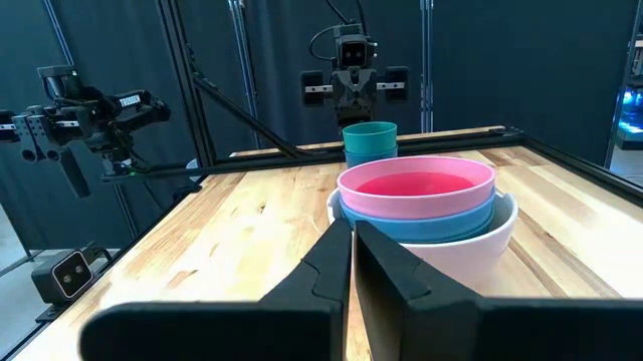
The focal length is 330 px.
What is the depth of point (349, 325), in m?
0.30
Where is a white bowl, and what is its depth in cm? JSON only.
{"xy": [465, 259], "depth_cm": 26.0}
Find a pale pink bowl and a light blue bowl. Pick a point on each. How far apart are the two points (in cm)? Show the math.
Pale pink bowl: at (398, 207), depth ≈ 26.8 cm
Light blue bowl: at (449, 229), depth ≈ 26.2 cm
Offset across the image ≈ 4.4 cm
Depth offset = 26.8 − 26.2 = 0.6 cm
Straight-line distance = √(offset across the image² + depth offset²) = √(4.4² + 0.6²) = 4.4 cm
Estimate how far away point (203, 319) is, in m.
0.03
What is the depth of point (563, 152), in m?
0.60
